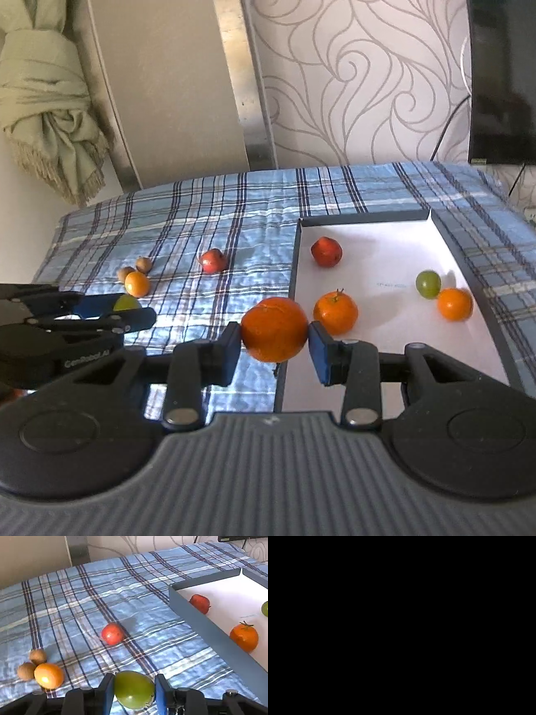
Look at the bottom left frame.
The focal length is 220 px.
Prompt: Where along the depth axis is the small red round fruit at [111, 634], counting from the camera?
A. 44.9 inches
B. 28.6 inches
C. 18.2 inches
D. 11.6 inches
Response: D

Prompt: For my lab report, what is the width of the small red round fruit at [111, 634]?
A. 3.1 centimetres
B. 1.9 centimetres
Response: A

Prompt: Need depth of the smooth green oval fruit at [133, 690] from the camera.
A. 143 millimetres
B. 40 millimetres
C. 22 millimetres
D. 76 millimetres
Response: A

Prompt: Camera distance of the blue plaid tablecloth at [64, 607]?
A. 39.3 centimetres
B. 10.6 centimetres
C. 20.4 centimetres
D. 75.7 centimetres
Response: A

